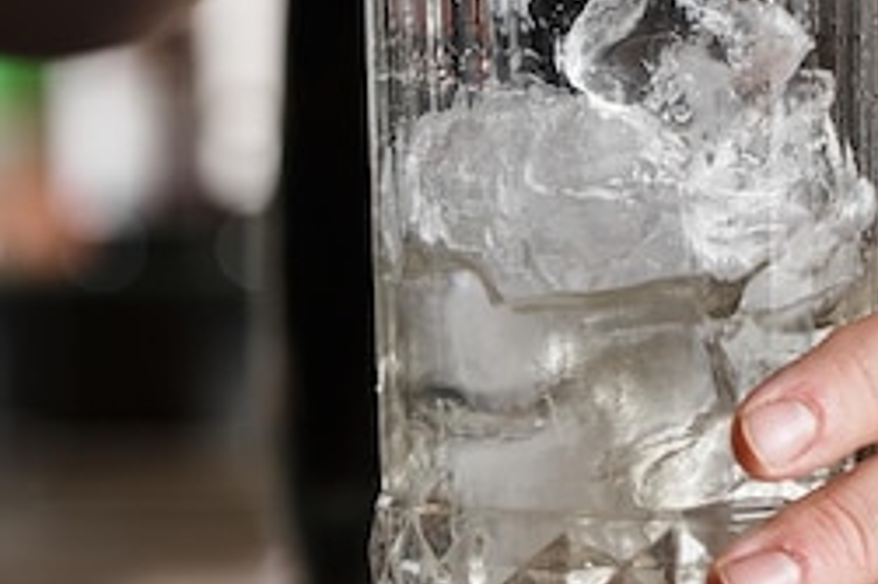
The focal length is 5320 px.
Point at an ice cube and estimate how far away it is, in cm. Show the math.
Location: (680, 47)
Endpoints: (571, 26), (792, 71)
Span in the image = sqrt((792 - 571)^2 + (71 - 26)^2) = 226 px
Actual span: about 3.6 cm
Distance = focal length * actual span / span in the image = 5320 * 3.6 / 226 = 84.7 cm
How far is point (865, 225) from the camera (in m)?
0.87
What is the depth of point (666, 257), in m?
0.84
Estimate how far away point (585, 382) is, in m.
0.84
